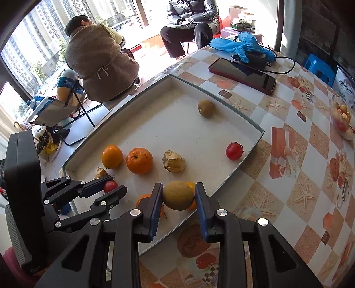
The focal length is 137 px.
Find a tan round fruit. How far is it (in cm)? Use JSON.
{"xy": [178, 195], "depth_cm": 10.2}
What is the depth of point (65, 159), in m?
1.022
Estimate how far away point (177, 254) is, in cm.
14.3
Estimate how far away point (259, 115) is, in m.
0.210
